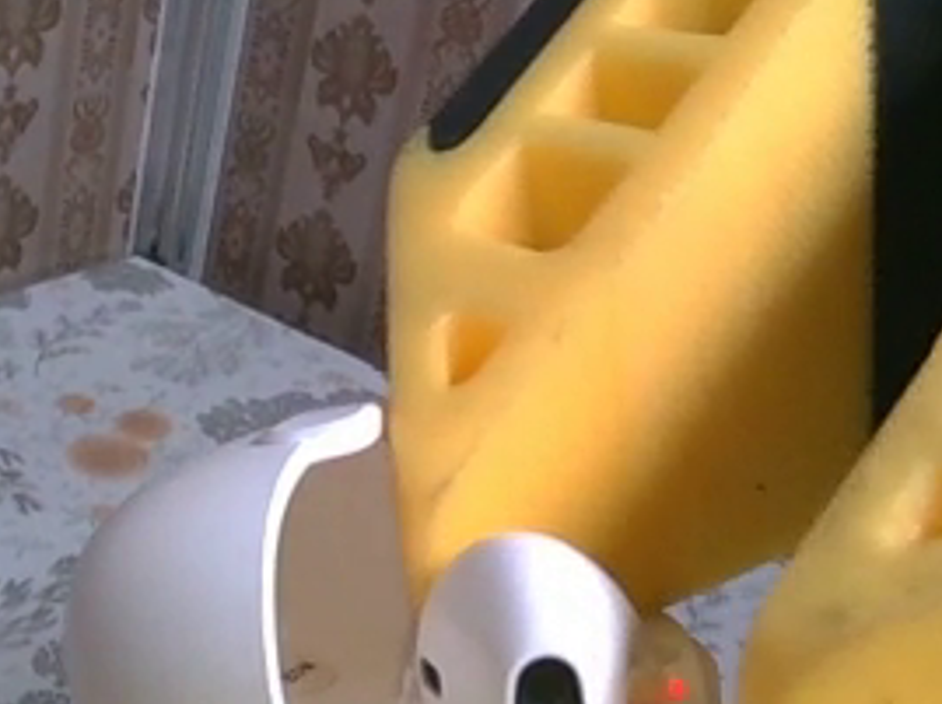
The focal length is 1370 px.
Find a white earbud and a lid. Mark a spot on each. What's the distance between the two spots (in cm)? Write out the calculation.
White earbud: at (527, 632), depth ≈ 7.0 cm
Lid: at (239, 632), depth ≈ 6.7 cm
Offset in the image plane ≈ 1.4 cm
Depth offset = 7.0 − 6.7 = 0.3 cm
Distance = √(offset in the image plane² + depth offset²) = √(1.4² + 0.3²) = 1.4 cm
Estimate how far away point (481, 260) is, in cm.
9.5
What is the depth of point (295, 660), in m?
0.076
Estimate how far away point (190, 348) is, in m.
0.828
